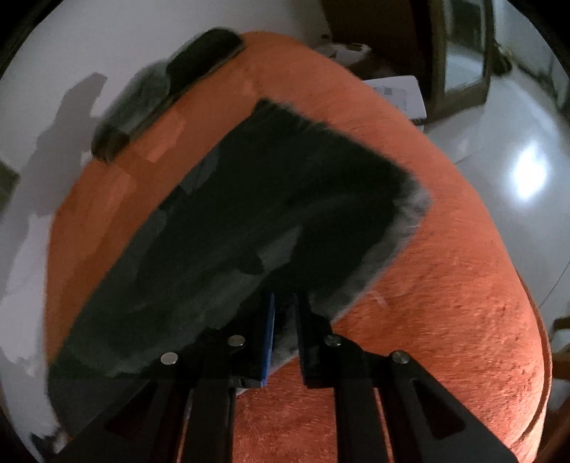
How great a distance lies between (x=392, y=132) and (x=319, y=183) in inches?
4.49

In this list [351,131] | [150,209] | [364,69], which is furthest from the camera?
[364,69]

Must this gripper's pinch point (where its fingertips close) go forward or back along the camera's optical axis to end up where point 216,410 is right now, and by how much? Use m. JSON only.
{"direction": "back", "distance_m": 0.080}

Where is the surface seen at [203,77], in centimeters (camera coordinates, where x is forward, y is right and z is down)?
(43.7, -22.2, -44.6)

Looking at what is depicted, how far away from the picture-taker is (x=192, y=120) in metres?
0.350

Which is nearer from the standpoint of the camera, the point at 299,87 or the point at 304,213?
the point at 304,213

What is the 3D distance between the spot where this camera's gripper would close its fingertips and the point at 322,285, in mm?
38

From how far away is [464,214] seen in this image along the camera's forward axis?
5.96 inches

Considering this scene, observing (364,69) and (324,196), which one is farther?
(364,69)

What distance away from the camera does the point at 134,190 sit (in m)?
0.357

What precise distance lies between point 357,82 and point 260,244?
28.6 cm

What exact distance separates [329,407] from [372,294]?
0.099 meters

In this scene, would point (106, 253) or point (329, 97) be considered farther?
point (106, 253)

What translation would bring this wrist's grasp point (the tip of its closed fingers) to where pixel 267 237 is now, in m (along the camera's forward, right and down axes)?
(0.054, -0.016, -0.041)

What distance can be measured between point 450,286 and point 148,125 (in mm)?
711

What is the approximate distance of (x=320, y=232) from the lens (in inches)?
6.75

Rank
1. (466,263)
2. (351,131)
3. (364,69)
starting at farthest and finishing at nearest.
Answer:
(364,69)
(351,131)
(466,263)

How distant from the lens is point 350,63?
0.539 m

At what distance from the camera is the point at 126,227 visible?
1.084 feet

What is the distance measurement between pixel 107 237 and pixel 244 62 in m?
0.496

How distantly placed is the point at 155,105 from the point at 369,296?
64.7 centimetres

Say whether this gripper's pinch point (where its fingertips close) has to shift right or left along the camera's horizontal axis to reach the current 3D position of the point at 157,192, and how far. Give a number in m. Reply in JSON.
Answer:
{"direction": "left", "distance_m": 0.217}

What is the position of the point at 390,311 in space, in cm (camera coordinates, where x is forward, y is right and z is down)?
(14.5, 7.8, 5.1)

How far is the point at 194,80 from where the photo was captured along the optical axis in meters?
0.432

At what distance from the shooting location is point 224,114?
309mm

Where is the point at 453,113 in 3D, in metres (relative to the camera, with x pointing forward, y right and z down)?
(0.627, 0.740, -0.571)

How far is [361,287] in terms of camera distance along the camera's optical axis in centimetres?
15.5
